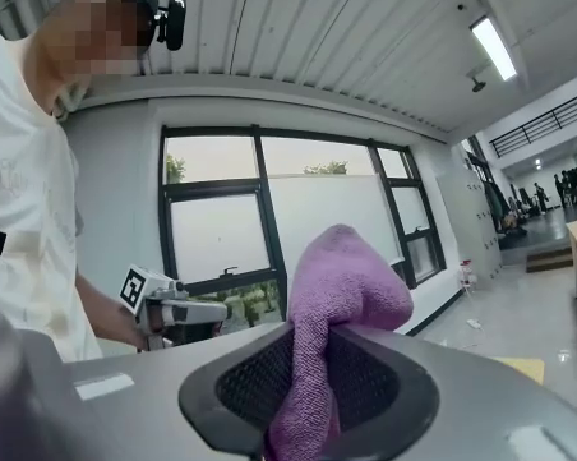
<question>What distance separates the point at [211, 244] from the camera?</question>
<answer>1.60 m</answer>
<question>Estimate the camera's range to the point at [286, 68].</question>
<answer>1.56 m</answer>
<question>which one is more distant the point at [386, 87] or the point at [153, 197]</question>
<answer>the point at [386, 87]</answer>
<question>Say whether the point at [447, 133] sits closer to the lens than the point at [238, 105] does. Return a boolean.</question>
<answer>false</answer>
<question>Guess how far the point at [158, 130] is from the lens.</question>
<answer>1.50 m</answer>
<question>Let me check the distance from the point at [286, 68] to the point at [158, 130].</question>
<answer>1.33 m</answer>
